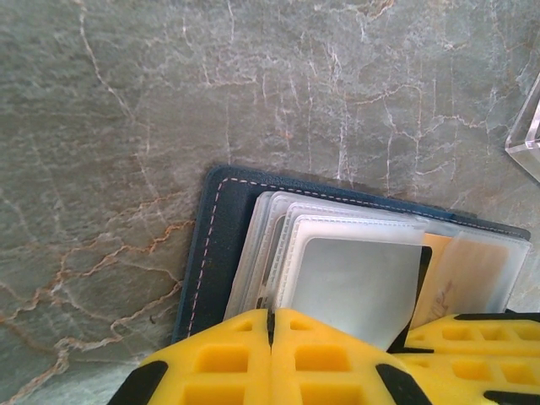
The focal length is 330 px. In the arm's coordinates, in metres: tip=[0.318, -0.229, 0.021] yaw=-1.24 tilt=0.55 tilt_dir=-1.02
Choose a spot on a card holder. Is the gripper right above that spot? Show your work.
Card holder: at (231, 190)
Where the gripper would land: (251, 305)
Gap right in the picture ≈ -0.006 m
Gap up in the picture ≈ 0.039 m
Picture right, in the arm's axes = (cos(yaw), sin(yaw)) = (cos(-1.24), sin(-1.24)) = (0.325, -0.946)
Picture up, in the arm's axes = (-sin(yaw), cos(yaw)) = (0.946, 0.325)
Move = gap right × picture right + gap up × picture up = -0.006 × (0.325, -0.946) + 0.039 × (0.946, 0.325) = (0.035, 0.018) m
Target = tip + move = (0.318, -0.229) + (0.035, 0.018) = (0.353, -0.211) m
Length of the move = √(0.035² + 0.018²) = 0.039 m
Lined up (within 0.02 m)? 0.039 ≥ 0.02, so no
